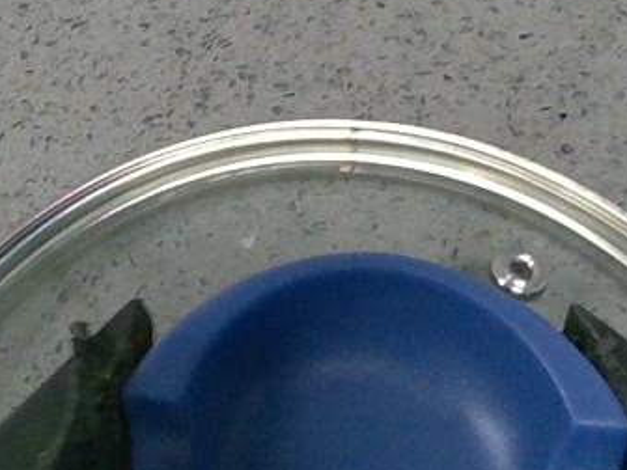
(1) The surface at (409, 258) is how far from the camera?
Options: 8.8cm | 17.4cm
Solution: 8.8cm
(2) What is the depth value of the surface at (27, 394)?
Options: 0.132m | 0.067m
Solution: 0.132m
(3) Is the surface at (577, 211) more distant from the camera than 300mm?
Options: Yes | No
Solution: No
